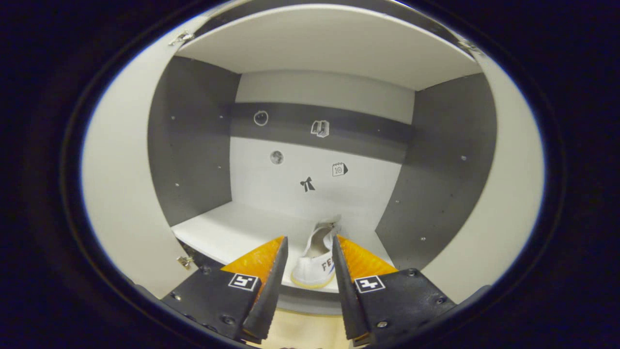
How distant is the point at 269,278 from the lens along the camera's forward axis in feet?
0.244

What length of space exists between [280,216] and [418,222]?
0.381 metres

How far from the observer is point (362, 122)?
1.124 feet

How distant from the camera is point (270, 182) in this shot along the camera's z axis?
0.449 meters

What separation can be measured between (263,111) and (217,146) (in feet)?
0.548

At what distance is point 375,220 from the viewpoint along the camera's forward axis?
42.6 centimetres

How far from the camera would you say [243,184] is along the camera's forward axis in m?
0.471

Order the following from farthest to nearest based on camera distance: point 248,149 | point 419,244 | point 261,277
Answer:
point 248,149 > point 419,244 > point 261,277

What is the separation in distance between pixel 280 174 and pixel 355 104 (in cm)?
29.3

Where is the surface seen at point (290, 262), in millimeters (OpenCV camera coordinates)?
(-38, 182, 255)

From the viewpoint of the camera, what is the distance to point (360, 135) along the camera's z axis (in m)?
0.355

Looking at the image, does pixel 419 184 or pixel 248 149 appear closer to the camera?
pixel 419 184

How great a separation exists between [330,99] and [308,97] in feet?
0.184

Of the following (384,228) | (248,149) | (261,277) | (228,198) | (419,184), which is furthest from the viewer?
(228,198)

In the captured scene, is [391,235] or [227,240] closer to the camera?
[227,240]

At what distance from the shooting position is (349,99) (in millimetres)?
328

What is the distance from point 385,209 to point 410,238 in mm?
179

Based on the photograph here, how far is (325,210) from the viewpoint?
44.6cm

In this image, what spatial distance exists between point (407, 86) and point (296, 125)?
0.322 metres

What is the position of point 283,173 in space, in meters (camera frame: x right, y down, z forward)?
(-0.078, -0.016, 0.431)

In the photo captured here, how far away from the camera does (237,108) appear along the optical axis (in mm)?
383

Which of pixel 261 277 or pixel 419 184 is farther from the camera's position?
pixel 419 184

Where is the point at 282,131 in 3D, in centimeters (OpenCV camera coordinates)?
(-7.5, -14.1, 38.8)
